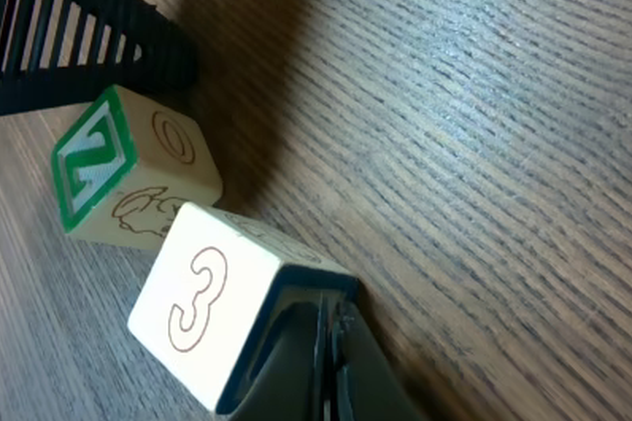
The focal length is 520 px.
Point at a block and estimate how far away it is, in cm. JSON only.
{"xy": [134, 169], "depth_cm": 11.9}
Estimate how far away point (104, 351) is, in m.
0.148
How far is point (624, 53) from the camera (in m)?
0.096
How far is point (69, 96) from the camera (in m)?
0.137
